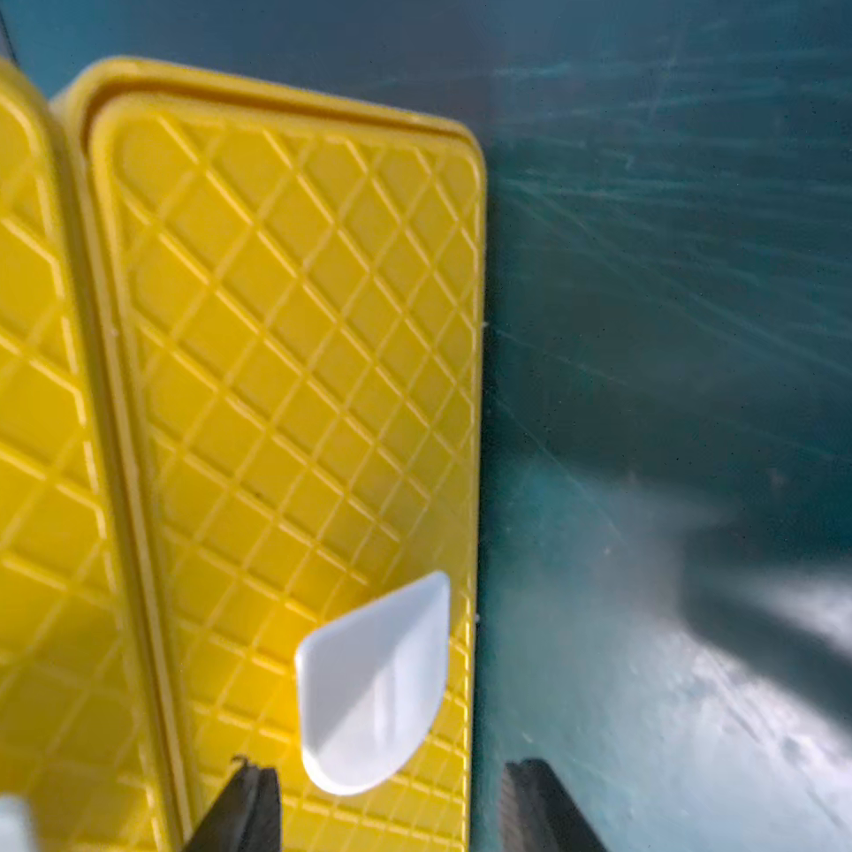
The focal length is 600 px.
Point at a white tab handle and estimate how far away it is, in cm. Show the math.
Pixel: (375, 683)
Opposite edges: (373, 601), (373, 787)
Apparent size = 787 − 601 = 186 px
True size ≈ 3.3 cm
Distance from the camera = focal length × true size / apparent size = 600 × 3.3 / 186 = 10.6 cm
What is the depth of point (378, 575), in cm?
10.8
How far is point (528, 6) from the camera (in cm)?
10.3
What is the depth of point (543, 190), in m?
0.11
